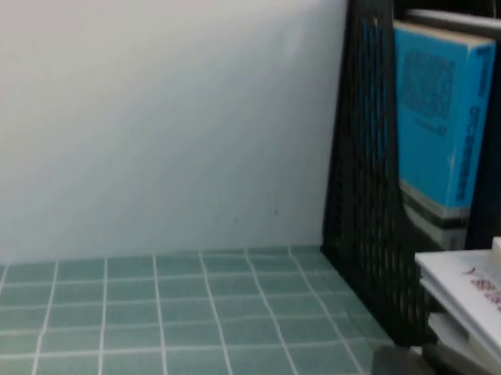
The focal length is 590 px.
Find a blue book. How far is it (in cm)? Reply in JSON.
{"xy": [433, 126], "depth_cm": 40.8}
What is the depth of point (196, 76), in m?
0.57
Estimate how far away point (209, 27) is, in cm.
55.3
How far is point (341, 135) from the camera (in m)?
0.58
